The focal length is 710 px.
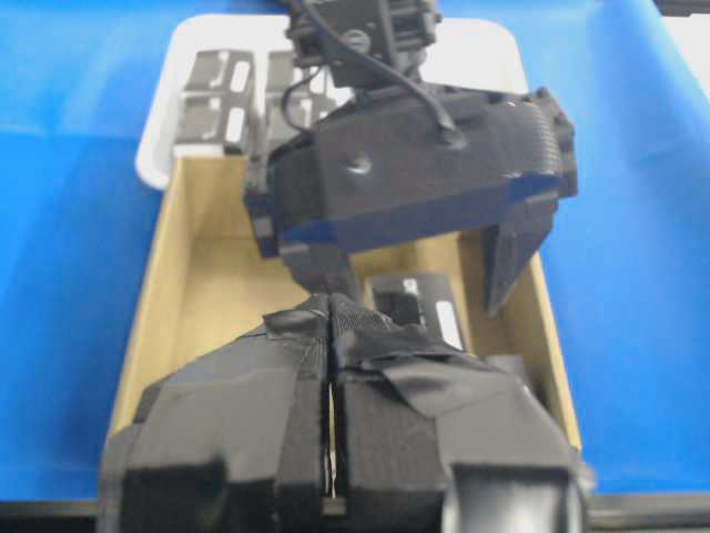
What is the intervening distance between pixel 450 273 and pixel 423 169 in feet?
0.69

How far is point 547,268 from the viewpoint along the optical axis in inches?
18.33

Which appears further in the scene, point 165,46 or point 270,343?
point 165,46

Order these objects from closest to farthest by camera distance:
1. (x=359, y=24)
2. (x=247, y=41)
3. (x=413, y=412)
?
(x=413, y=412) → (x=359, y=24) → (x=247, y=41)

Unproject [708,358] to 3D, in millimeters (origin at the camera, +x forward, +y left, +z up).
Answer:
(420, -219, -58)

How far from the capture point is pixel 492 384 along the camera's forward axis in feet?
0.22

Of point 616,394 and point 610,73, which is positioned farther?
point 610,73

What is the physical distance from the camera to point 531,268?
1.259 ft

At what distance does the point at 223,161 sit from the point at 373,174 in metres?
0.20

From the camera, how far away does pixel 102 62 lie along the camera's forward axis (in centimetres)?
61.0

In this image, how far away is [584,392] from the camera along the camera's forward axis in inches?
15.83

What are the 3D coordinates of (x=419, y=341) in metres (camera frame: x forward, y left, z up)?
(0.086, -0.009, -0.010)

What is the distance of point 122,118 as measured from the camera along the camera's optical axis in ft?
1.84

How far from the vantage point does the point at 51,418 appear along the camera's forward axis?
0.38 metres

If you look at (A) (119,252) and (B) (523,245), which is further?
(A) (119,252)

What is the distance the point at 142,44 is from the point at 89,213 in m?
0.21

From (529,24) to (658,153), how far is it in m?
0.20

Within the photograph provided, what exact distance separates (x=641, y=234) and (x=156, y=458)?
0.48 m

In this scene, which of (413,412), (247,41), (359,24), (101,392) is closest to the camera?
(413,412)

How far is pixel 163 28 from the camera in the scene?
2.124 ft

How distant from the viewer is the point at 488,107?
254 mm

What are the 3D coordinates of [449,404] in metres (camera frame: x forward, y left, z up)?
(0.064, -0.010, -0.013)

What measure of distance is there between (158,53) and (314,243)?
42.2 cm
